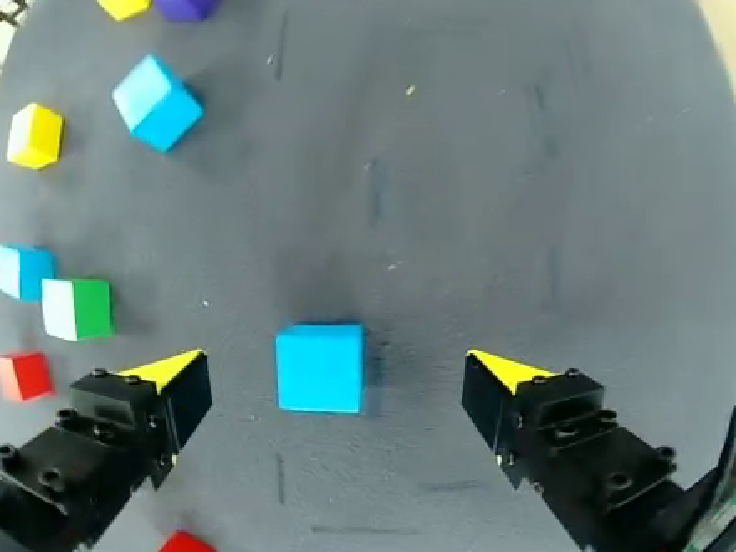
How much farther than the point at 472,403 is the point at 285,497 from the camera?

2.2 inches

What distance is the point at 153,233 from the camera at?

6.1 inches

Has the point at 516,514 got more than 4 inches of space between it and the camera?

yes

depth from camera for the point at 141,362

6.3 inches

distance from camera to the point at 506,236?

5.9 inches

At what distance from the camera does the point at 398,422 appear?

6.1 inches

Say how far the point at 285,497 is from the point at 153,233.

6.1 inches

